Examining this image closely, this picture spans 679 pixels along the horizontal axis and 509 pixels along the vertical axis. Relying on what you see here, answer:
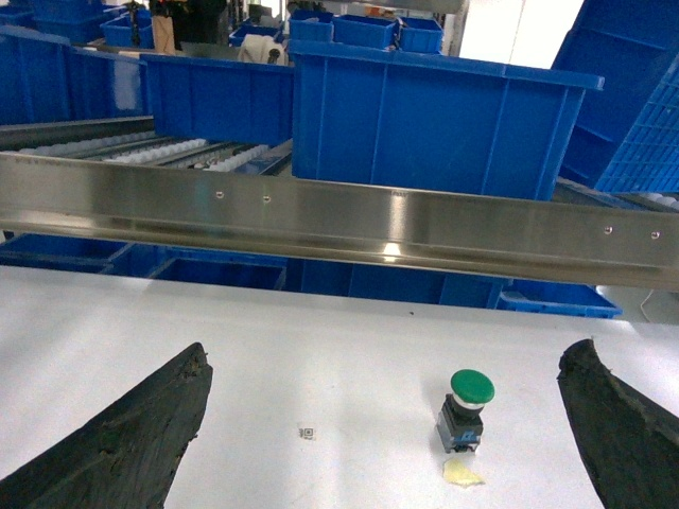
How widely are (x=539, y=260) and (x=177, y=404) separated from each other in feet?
1.691

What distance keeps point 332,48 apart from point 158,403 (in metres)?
0.447

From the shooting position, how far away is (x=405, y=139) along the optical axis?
488 mm

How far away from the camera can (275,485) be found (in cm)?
35.6

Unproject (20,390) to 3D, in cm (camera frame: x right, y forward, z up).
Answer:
(-32.5, 42.1, -12.7)

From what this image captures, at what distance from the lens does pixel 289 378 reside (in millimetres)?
462

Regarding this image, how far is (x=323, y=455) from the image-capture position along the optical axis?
0.382 metres

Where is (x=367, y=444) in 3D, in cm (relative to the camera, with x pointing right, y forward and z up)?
(1.9, 39.4, -16.9)

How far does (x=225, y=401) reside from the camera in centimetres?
42.8

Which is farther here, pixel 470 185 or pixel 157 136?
pixel 157 136

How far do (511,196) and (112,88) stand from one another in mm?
979

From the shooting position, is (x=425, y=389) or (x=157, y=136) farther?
(x=157, y=136)

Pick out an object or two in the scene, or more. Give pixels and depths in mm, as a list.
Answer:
- green button (467, 407): 370 mm

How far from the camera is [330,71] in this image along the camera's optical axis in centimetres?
46.1

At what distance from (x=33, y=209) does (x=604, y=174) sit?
84.2 centimetres

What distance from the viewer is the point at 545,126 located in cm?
47.5

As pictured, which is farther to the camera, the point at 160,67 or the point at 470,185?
the point at 160,67

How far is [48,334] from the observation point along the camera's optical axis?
1.623 feet
